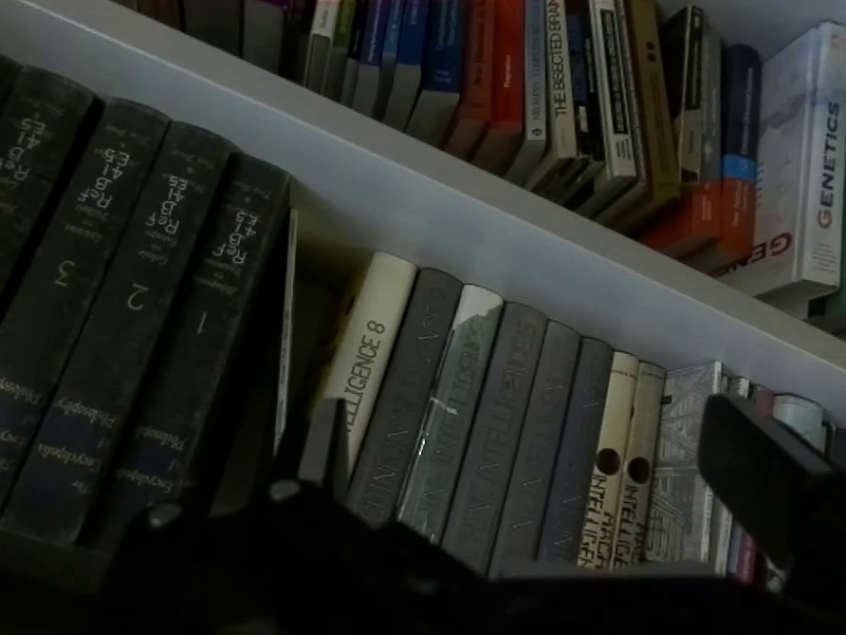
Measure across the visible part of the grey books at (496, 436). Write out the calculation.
True size ~ 4.1 cm
Endpoints: (471, 430), (517, 441)
Size in pixels = sqrt((517 - 471)**2 + (441 - 430)**2) = 47 px
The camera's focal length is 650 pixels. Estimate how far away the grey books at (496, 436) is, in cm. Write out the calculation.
Depth = focal length * true size / size in pixels = 650 * 4.1 / 47 = 56.7 cm
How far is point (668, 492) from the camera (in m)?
0.563
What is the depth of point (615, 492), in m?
0.564
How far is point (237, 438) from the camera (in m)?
0.652
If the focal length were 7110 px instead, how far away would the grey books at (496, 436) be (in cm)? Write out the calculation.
Depth = focal length * true size / size in pixels = 7110 * 4.1 / 47 = 620.2 cm
